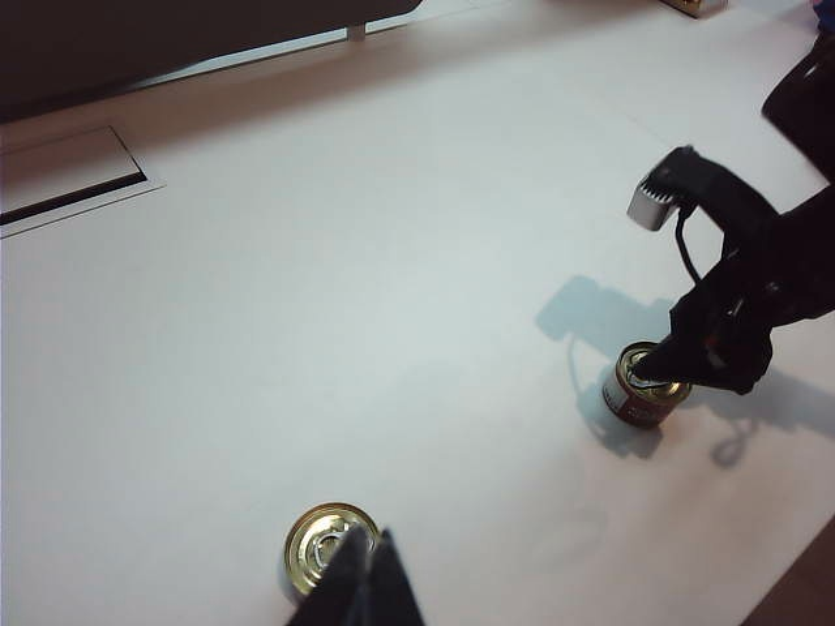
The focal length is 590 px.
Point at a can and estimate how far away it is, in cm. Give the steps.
Location: (642, 403)
Endpoints: (617, 362), (668, 412)
Span in the image = sqrt((668 - 617)^2 + (412 - 362)^2) = 71 px
True span: about 5.0 cm
Depth = focal length * true span / span in the image = 590 * 5.0 / 71 = 41.5 cm
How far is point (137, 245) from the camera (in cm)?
50.2
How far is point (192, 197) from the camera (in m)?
0.545
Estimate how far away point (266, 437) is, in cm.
41.0
